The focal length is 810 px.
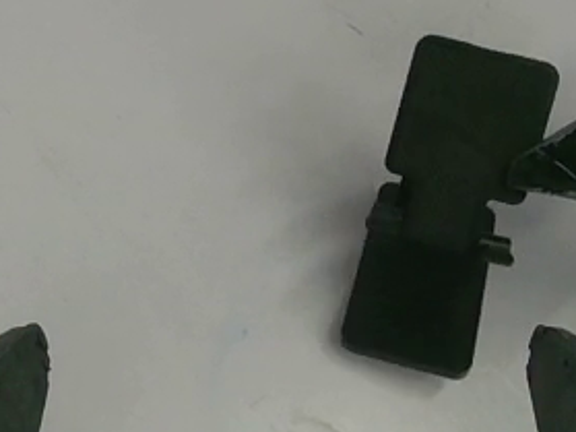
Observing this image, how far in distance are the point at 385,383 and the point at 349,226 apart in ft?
0.31

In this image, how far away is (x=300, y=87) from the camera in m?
0.51

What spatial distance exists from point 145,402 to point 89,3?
0.829 ft

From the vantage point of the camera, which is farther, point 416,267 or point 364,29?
point 364,29

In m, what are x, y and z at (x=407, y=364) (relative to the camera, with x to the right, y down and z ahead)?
(0.063, 0.079, 0.426)

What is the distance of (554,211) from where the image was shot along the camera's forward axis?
0.51 metres

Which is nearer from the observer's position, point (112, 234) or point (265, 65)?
point (112, 234)

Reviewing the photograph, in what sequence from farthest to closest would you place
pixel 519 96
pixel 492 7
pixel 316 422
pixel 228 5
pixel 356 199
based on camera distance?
1. pixel 492 7
2. pixel 228 5
3. pixel 356 199
4. pixel 316 422
5. pixel 519 96

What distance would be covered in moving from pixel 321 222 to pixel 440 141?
0.10 metres

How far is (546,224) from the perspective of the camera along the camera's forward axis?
19.85 inches

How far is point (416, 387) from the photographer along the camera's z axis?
0.44 m

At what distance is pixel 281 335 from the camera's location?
43.3 cm

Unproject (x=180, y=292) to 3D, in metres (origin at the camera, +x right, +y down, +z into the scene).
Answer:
(-0.057, 0.041, 0.432)

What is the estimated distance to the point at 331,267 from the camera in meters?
0.46

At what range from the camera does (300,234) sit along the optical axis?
464mm

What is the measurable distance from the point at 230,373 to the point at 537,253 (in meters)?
0.21

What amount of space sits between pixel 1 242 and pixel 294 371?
0.17 meters

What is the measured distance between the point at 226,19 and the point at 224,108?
68mm

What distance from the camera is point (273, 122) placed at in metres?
0.49

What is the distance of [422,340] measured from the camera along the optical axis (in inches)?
16.81

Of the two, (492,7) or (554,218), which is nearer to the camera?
(554,218)

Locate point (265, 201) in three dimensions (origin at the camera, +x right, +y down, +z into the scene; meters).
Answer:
(-0.013, -0.008, 0.469)

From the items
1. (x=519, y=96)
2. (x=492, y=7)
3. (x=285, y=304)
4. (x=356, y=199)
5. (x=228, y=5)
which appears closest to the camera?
(x=519, y=96)
